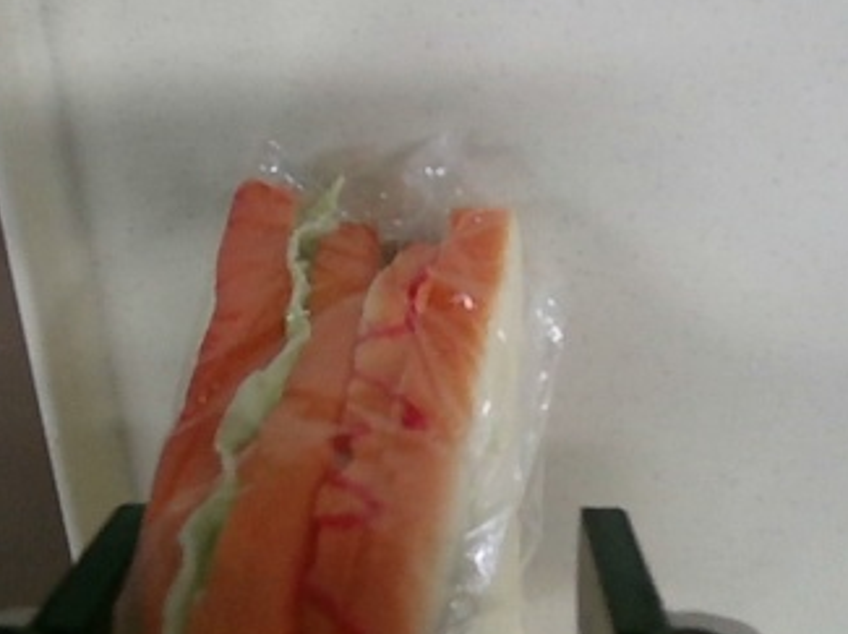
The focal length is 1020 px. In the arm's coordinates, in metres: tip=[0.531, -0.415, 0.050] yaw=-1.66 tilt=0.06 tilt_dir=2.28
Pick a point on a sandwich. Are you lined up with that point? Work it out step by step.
Sandwich: pixel (330, 549)
Where the gripper would land: (378, 546)
Offset right in the image ≈ -0.003 m
Offset up in the image ≈ 0.018 m
Image right, in the arm's axes = (cos(yaw), sin(yaw)) = (cos(-1.66), sin(-1.66)) = (-0.089, -0.996)
Image up, in the arm's axes = (-sin(yaw), cos(yaw)) = (0.996, -0.089)
Move = offset right × image right + offset up × image up = -0.003 × (-0.089, -0.996) + 0.018 × (0.996, -0.089) = (0.018, 0.001) m
Target = tip + move = (0.531, -0.415) + (0.018, 0.001) = (0.549, -0.414) m
Distance to move = √(0.018² + 0.001²) = 0.018 m
Lined up (within 0.02 m)? 0.018 < 0.02, so yes
